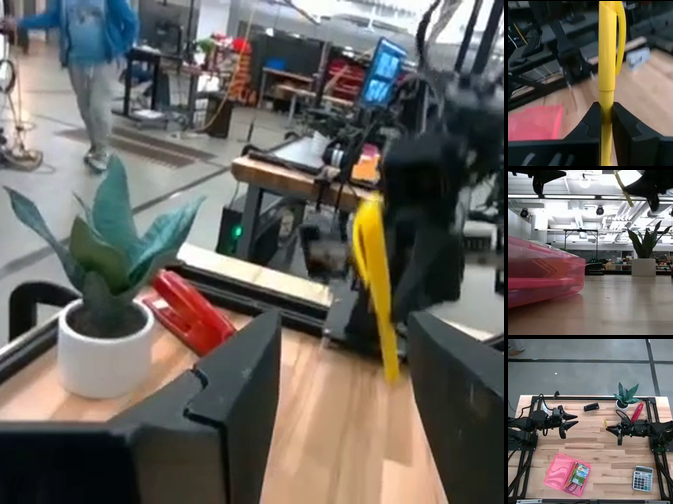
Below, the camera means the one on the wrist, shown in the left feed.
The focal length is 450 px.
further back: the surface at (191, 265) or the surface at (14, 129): The surface at (14, 129)
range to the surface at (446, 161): 13.4 inches
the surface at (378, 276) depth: 12.4 inches
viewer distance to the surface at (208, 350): 23.5 inches
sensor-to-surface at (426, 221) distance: 13.6 inches
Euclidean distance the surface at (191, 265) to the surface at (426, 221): 21.1 inches
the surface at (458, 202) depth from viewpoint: 13.5 inches
